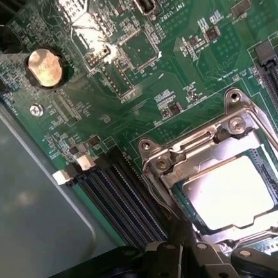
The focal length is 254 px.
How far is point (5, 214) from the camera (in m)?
0.127
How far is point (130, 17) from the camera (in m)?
0.123
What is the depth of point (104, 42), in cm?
13.0
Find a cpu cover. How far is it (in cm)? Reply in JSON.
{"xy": [210, 144], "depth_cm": 13.5}
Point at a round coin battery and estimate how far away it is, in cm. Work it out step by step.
Pixel: (45, 67)
Edges: (34, 51), (58, 83)
Span in the image = sqrt((58 - 34)**2 + (83 - 51)**2) = 40 px
Physical span ~ 2.0 cm
Depth = focal length * physical span / span in the image = 254 * 2.0 / 40 = 12.7 cm
